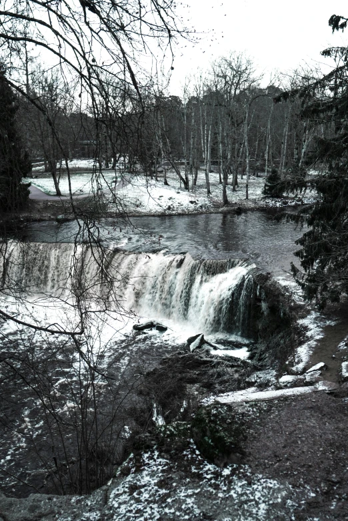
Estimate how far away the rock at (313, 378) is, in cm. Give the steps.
Edge pixels: (304, 377), (322, 377)
Physical size ≈ 34.8 cm
Apparent size = 322 - 304 = 18 px
Focal length ≈ 370 px
Distance from the camera = focal length × physical size / apparent size = 370 × 34.8 / 18 = 715.3 cm
